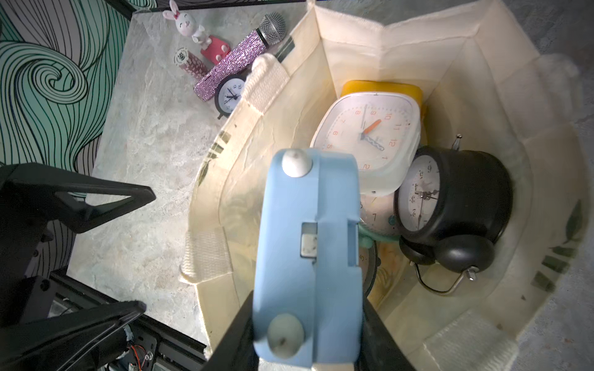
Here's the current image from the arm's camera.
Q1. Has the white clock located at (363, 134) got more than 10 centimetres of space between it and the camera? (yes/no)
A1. yes

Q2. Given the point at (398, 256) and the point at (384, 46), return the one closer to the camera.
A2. the point at (384, 46)

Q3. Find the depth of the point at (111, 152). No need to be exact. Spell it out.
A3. fifty-six centimetres

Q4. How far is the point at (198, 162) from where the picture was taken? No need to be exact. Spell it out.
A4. forty-eight centimetres

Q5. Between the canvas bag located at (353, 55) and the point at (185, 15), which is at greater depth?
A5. the point at (185, 15)

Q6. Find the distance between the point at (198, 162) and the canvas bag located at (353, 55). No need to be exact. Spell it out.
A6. forty-one centimetres

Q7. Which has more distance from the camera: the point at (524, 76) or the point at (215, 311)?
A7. the point at (215, 311)

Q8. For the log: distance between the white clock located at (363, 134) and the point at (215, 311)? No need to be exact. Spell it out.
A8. nineteen centimetres

